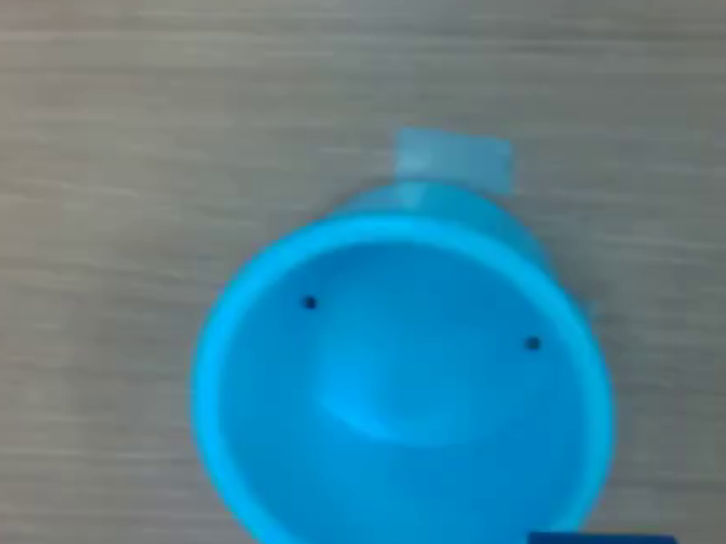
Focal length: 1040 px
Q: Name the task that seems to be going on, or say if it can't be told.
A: Unclear, perhaps placing something in the container
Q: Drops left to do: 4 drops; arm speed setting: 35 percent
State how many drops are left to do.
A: 4 drops
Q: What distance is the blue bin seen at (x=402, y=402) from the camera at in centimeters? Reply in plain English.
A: About 31.4 cm.
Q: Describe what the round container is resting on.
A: It is resting on a streaky grey-brown surface that looks like wood.
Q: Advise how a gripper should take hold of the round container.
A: Pinch its rim gently
